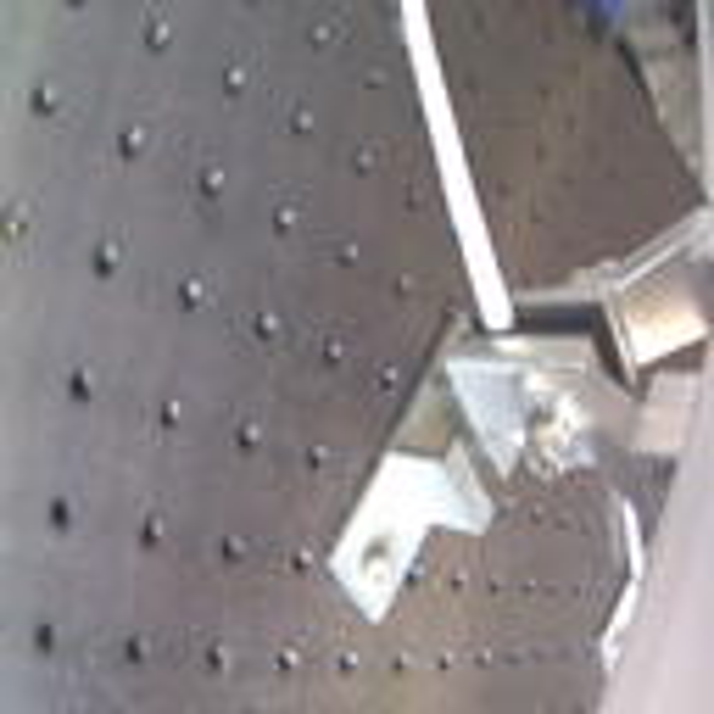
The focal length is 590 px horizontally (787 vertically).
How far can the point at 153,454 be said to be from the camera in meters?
0.15

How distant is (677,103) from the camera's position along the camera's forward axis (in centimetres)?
118.2

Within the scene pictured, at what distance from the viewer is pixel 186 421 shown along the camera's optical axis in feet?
0.51

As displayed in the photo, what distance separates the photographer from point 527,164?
0.830 ft

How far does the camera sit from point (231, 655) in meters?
0.16

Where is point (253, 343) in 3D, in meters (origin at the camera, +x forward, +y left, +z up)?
(0.168, 0.028, 0.003)

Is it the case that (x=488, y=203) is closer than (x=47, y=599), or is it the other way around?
(x=47, y=599)

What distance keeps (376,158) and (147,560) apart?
122mm

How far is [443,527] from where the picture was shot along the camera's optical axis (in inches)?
8.55

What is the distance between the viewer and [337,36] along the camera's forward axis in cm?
18.7

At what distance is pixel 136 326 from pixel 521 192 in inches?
6.87

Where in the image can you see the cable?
[449, 142]

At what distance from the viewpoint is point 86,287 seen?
138 millimetres

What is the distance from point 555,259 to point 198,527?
190mm

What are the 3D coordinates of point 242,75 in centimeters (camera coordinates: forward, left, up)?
(16.5, 3.3, 6.3)

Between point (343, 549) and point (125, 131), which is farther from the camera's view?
point (343, 549)

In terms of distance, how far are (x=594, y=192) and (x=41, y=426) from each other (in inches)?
10.77

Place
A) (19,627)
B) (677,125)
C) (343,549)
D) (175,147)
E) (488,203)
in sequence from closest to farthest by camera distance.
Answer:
(19,627) < (175,147) < (343,549) < (488,203) < (677,125)
